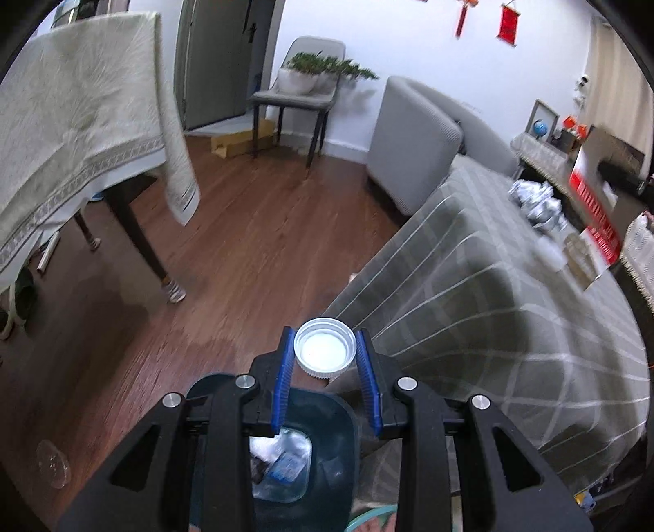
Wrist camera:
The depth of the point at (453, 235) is 0.197 m.
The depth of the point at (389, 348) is 0.246 m.
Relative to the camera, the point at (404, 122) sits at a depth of 0.899 m.
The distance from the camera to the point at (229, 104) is 1.980 m.
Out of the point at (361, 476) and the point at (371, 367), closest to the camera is the point at (371, 367).
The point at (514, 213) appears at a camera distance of 0.238 m.
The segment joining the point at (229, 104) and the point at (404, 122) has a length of 1.983 m.
